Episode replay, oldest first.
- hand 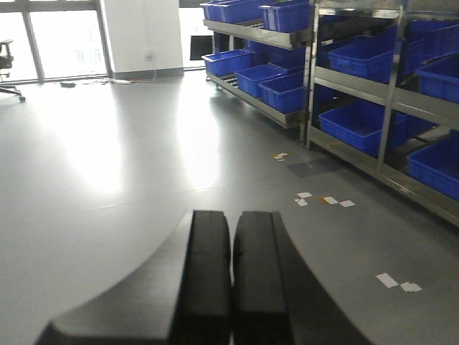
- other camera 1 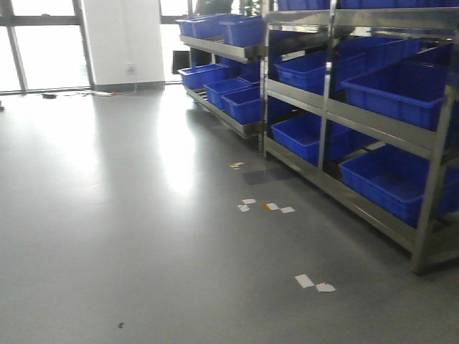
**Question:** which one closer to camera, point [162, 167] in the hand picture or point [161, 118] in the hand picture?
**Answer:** Point [162, 167] in the hand picture.

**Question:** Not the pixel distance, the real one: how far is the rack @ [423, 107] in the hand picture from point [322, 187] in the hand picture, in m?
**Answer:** 0.65 m.

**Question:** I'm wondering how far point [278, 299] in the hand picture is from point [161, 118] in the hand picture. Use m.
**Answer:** 3.12 m.

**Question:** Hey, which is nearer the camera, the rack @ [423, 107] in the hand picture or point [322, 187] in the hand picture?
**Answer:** The rack @ [423, 107] in the hand picture.

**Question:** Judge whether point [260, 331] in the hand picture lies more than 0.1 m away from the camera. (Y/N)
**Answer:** N.

